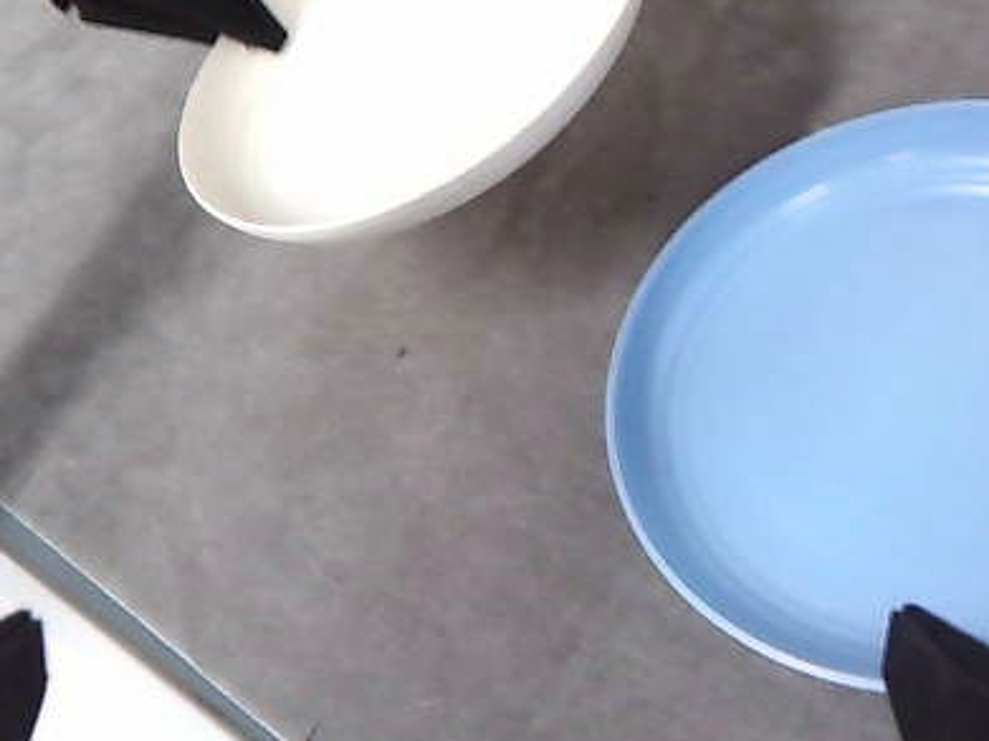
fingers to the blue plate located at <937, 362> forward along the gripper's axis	23.9 cm
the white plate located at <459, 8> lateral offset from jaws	left: 0.3 cm
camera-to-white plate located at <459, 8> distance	44.6 cm
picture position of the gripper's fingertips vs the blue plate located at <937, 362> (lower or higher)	lower
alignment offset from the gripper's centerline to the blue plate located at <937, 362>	right: 15.1 cm / down: 5.8 cm
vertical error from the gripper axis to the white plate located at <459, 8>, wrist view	up: 4.3 cm
